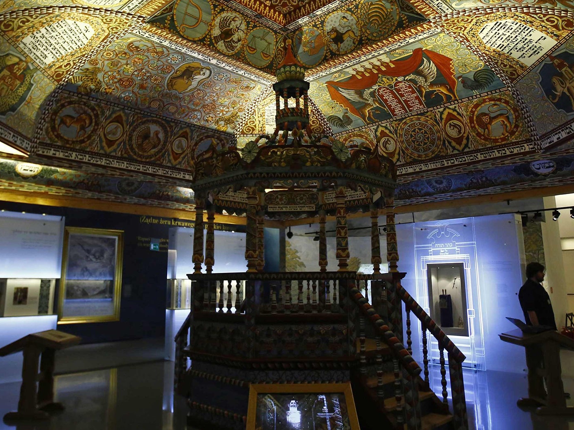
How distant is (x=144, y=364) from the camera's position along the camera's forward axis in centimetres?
1032

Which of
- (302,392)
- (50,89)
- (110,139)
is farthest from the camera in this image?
(110,139)

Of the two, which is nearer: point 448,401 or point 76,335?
point 448,401

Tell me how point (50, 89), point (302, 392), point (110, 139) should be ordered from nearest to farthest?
point (302, 392) → point (50, 89) → point (110, 139)

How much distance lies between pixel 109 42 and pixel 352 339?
5932 mm

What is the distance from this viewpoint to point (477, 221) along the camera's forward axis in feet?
34.1

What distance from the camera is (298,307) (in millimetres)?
6505

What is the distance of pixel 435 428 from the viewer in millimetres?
5332

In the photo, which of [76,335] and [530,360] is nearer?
[530,360]

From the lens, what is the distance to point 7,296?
8970mm

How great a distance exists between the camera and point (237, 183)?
6354mm

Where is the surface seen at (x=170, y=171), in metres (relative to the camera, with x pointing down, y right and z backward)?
(-0.98, -2.57, -10.82)

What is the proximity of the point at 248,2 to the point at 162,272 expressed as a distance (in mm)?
6287

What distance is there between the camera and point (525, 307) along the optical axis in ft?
23.3

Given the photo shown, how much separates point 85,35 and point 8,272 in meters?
4.57

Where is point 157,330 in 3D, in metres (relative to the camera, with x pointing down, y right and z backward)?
(2.52, -2.85, -11.13)

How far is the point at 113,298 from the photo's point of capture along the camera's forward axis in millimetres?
10534

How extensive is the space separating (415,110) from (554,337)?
536 centimetres

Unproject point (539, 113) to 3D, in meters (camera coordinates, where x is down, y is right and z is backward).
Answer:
(-1.78, 4.40, -8.51)

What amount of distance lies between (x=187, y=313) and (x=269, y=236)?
324cm

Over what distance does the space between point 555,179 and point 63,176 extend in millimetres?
9590

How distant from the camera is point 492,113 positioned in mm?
9285

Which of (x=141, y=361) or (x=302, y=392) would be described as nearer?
(x=302, y=392)
